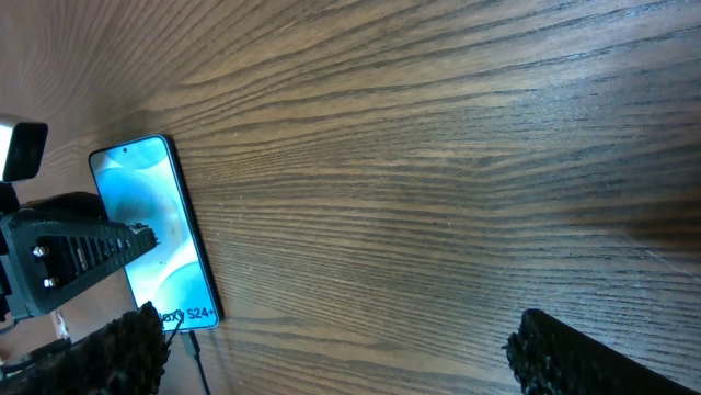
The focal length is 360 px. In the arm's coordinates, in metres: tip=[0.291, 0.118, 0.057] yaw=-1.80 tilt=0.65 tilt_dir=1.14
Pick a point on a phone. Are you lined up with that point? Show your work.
Phone: pixel (135, 168)
Spot straight below the gripper: (445, 240)
Gap right in the image ≈ -0.243 m
Gap up in the image ≈ -0.001 m
Image right, in the arm's axes = (cos(yaw), sin(yaw)) = (cos(-1.80), sin(-1.80)) = (-0.227, -0.974)
Image up, in the arm's axes = (-sin(yaw), cos(yaw)) = (0.974, -0.227)
Move = gap right × image right + gap up × image up = -0.243 × (-0.227, -0.974) + (-0.001) × (0.974, -0.227) = (0.054, 0.237) m
New position = tip + move = (0.291, 0.118) + (0.054, 0.237) = (0.345, 0.355) m
Distance to move = √(0.054² + 0.237²) = 0.243 m
Lined up (within 0.02 m)? 0.243 ≥ 0.02, so no
